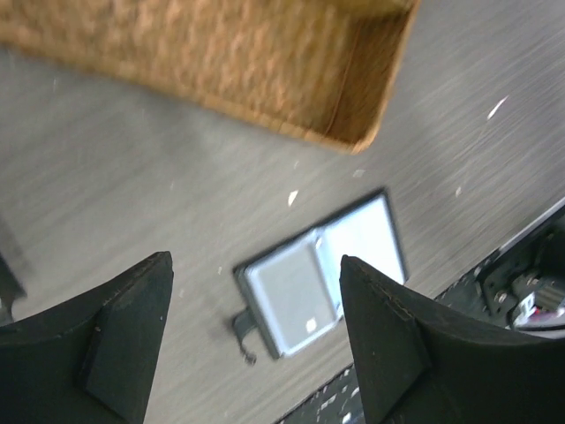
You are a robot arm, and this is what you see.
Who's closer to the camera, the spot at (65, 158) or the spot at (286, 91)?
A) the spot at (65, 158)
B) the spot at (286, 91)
A
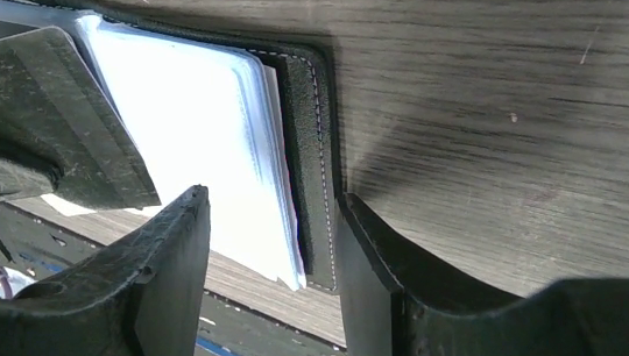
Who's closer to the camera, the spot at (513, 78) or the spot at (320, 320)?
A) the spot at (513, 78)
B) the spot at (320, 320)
A
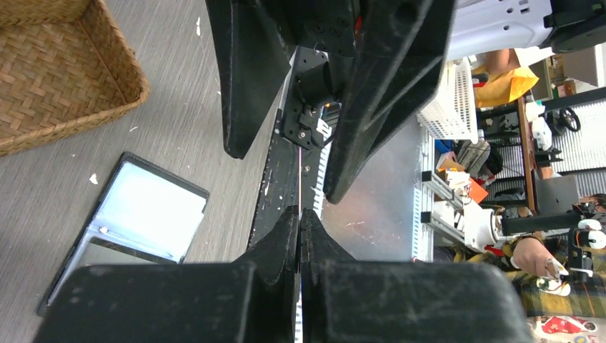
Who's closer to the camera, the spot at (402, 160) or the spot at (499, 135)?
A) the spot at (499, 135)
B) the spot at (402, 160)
B
